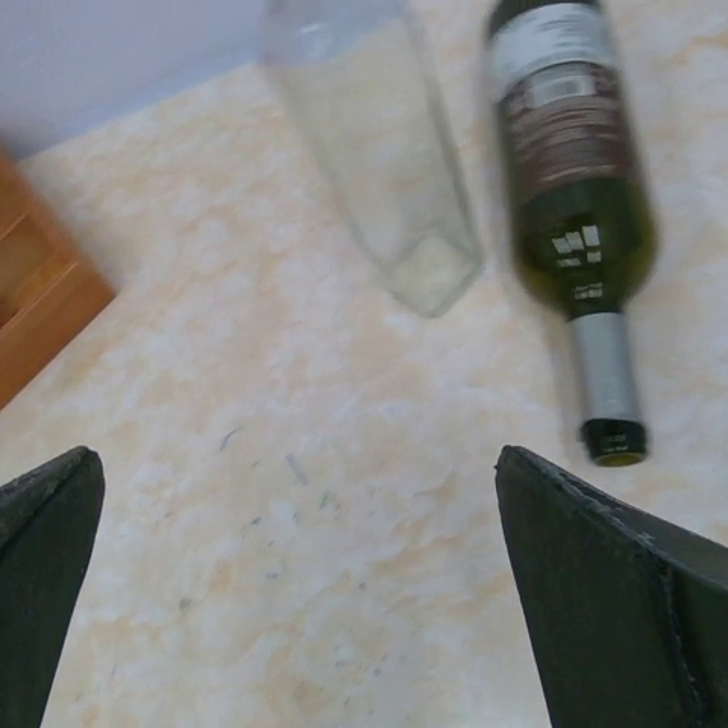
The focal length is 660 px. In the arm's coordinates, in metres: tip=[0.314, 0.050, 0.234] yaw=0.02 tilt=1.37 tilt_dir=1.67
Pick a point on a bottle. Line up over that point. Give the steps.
Bottle: at (574, 175)
Where the gripper would land: (472, 600)
Error right in the image ≈ 0.086 m
Error up in the image ≈ 0.184 m
Image right, in the arm's axes = (cos(yaw), sin(yaw)) = (cos(0.02), sin(0.02)) = (1.000, 0.020)
Image up, in the arm's axes = (-sin(yaw), cos(yaw)) = (-0.020, 1.000)
Move = error right × image right + error up × image up = 0.086 × (1.000, 0.020) + 0.184 × (-0.020, 1.000) = (0.082, 0.186) m
Target = tip + move = (0.314, 0.050) + (0.082, 0.186) = (0.396, 0.236) m
Distance to move = √(0.082² + 0.186²) = 0.203 m
Lined up before the move (within 0.02 m)? 0.203 ≥ 0.02, so no
